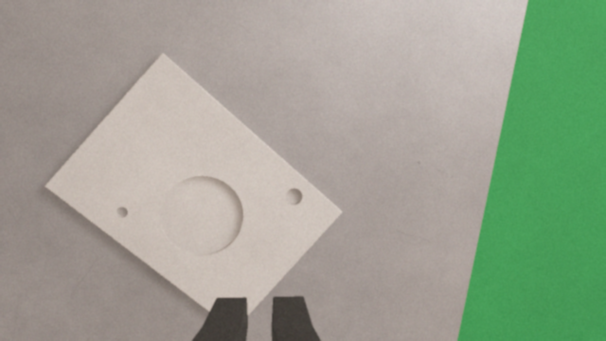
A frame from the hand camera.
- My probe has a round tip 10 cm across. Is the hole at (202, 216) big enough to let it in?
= no
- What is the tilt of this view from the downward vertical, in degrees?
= 15
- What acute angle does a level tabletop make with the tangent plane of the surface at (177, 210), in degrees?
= 0
